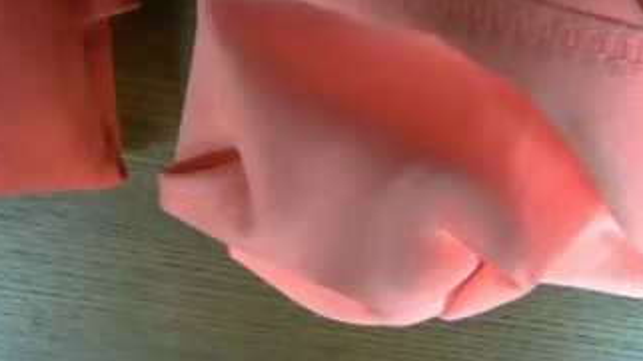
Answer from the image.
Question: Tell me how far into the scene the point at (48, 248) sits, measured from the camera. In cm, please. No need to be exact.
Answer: approx. 18 centimeters

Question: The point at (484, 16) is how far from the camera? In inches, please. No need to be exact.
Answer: approx. 4 inches

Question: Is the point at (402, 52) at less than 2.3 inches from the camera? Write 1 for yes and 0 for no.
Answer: 0

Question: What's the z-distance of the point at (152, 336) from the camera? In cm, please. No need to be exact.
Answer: approx. 19 centimeters

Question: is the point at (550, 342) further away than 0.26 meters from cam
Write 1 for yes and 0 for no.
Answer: 0

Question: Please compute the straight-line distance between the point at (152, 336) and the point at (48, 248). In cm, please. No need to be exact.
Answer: approx. 4 centimeters

